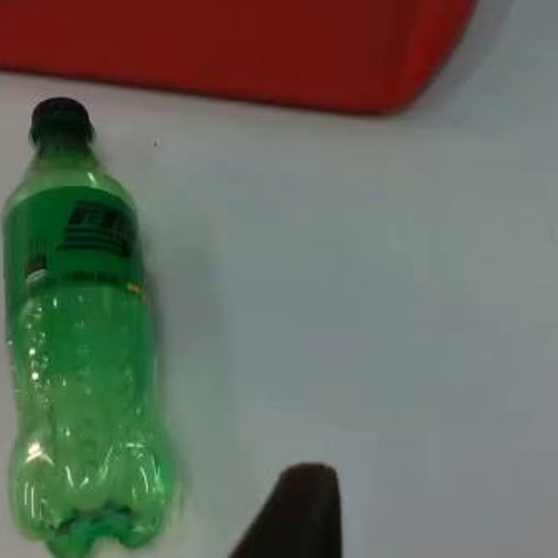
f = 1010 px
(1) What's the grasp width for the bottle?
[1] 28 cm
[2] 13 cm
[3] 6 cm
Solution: [3]
